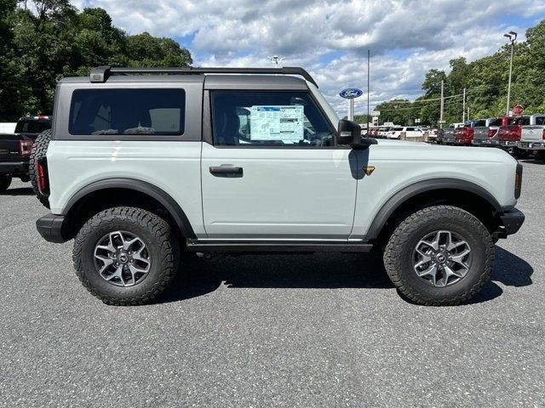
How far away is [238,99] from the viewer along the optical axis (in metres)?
3.42

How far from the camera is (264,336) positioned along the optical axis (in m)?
3.00

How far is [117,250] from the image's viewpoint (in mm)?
3469

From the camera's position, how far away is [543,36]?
46.4 meters

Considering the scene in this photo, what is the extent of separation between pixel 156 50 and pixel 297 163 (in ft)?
198

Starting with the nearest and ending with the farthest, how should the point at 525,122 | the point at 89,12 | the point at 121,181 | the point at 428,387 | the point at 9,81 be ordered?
the point at 428,387 < the point at 121,181 < the point at 525,122 < the point at 9,81 < the point at 89,12

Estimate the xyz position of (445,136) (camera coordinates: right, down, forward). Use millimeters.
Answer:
(11580, -4524, 26938)

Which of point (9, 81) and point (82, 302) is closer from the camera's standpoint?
point (82, 302)

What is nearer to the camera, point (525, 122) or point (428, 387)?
point (428, 387)

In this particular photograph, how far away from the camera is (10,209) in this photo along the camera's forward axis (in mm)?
7742

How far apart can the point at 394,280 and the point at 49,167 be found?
120 inches

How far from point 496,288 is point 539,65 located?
51323 mm

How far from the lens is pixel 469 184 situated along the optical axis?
3340 mm

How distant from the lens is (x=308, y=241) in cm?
347

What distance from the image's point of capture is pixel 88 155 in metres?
3.34

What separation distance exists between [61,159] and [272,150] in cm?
175

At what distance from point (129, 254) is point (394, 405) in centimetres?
237

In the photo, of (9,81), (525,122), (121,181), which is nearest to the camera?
(121,181)

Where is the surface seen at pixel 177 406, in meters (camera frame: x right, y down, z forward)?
(-0.53, 1.14, 2.26)

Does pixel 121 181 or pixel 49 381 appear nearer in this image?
pixel 49 381

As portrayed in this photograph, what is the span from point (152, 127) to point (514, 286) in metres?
3.67

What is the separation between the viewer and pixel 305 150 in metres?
3.33

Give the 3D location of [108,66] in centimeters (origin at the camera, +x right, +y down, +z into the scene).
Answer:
(-150, -125, 368)
